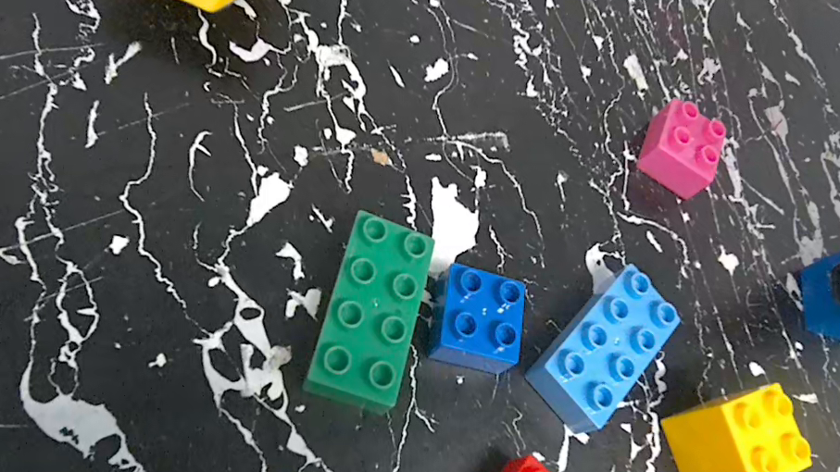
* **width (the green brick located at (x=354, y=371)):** 3.1 cm
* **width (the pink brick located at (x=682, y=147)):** 3.7 cm
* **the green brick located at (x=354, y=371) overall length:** 6.5 cm
